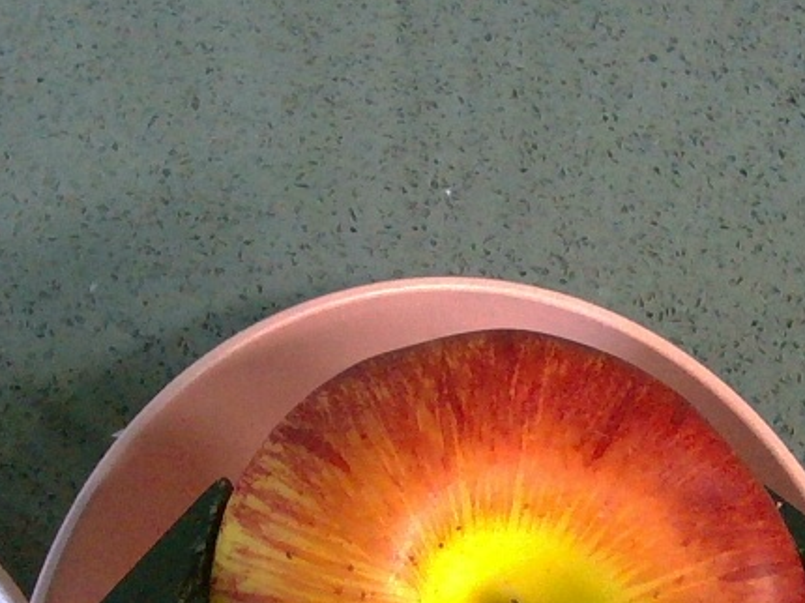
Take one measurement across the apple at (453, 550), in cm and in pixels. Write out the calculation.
Physical size ≈ 6.0 cm
Opposite edges: (218, 550), (796, 550)
Apparent size = 796 - 218 = 578 px
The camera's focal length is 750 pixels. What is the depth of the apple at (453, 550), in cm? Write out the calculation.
Depth = focal length * physical size / apparent size = 750 * 6.0 / 578 = 7.8 cm
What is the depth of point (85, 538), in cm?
12.2
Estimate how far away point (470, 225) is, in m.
0.22
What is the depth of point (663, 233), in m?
0.22
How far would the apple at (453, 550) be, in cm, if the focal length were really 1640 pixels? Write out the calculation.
Depth = focal length * physical size / apparent size = 1640 * 6.0 / 578 = 17.0 cm
